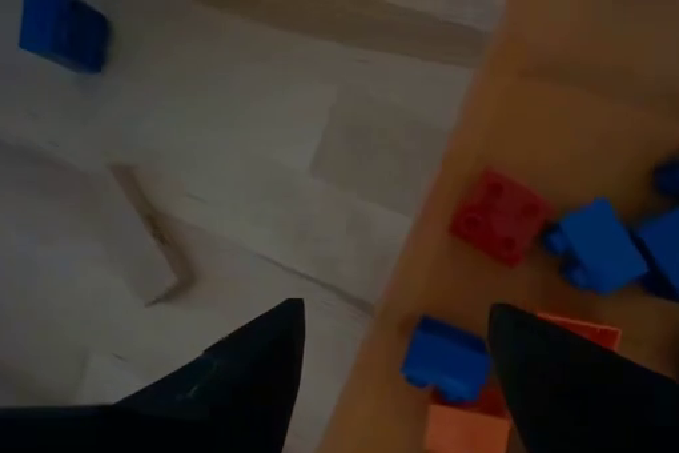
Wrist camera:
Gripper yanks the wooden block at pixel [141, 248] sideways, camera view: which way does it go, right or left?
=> right
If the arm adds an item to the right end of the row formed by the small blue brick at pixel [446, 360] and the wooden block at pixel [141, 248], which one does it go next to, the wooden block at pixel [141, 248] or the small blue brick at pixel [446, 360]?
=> the small blue brick
